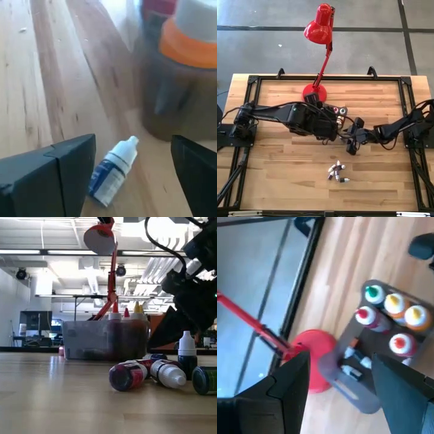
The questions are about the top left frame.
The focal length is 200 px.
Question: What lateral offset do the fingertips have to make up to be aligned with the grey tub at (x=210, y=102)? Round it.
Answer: 4cm right.

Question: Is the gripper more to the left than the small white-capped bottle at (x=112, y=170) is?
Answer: No.

